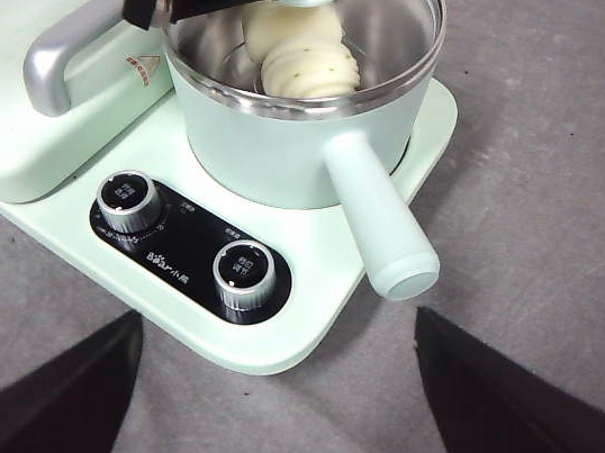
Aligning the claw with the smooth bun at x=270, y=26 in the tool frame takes 0.4 centimetres to the left and 6.1 centimetres up.
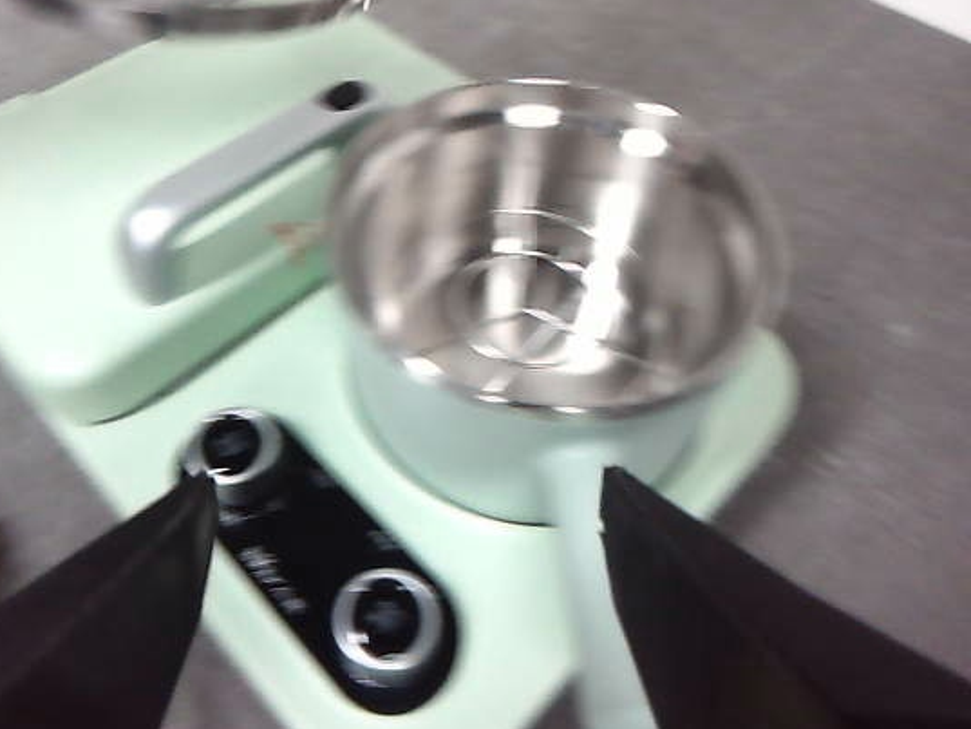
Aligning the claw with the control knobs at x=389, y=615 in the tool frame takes 0.6 centimetres to the left and 12.0 centimetres down.
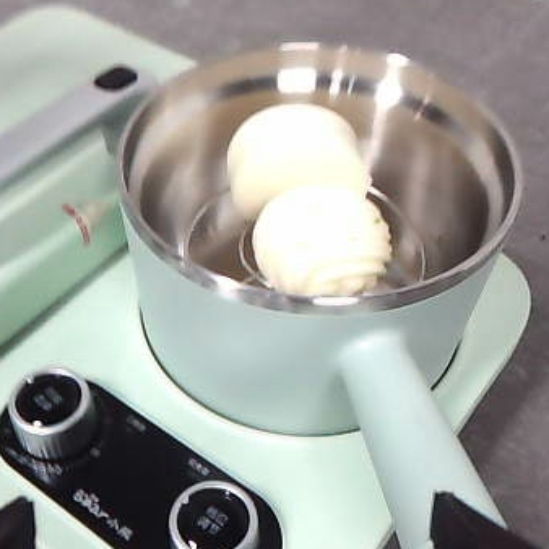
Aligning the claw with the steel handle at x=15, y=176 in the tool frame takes 9.1 centimetres to the left and 2.6 centimetres up.
